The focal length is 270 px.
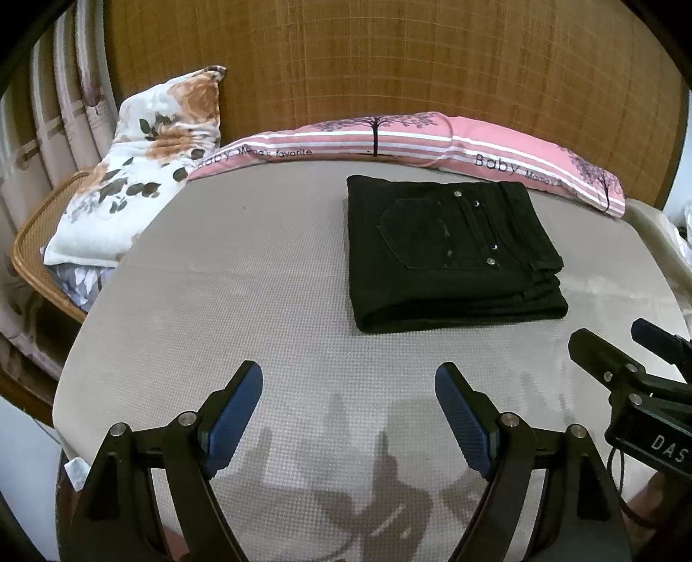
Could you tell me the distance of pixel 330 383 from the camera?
0.21 metres

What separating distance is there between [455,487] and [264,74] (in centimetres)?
81.8

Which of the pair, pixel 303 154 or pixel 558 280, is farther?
pixel 303 154

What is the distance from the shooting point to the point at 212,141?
564 mm

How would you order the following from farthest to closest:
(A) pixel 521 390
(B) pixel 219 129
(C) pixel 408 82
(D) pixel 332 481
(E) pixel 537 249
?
1. (B) pixel 219 129
2. (C) pixel 408 82
3. (E) pixel 537 249
4. (A) pixel 521 390
5. (D) pixel 332 481

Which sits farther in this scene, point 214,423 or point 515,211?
point 515,211

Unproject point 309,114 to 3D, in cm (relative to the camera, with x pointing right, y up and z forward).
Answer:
(-9.5, 45.0, 55.9)

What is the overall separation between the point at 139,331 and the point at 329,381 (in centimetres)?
23.5

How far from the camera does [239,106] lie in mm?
541

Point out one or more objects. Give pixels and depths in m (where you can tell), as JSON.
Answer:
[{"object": "long pink striped pillow", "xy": [432, 143], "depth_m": 0.412}, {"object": "floral pillow", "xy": [133, 177], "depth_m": 0.441}, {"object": "black pants", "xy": [450, 255], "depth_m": 0.271}, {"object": "rattan basket", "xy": [39, 228]}, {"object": "grey mattress", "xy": [242, 294], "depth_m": 0.276}]

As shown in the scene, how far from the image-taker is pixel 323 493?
0.16 metres

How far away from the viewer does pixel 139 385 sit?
202mm

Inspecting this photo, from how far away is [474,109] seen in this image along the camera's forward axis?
0.48m

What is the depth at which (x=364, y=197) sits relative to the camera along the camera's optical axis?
0.32 metres

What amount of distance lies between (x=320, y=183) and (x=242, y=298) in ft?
0.82

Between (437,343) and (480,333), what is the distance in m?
0.05

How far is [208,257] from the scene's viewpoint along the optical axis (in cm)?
31.6

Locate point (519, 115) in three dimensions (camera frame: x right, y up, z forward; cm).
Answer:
(43.0, 44.1, 44.8)
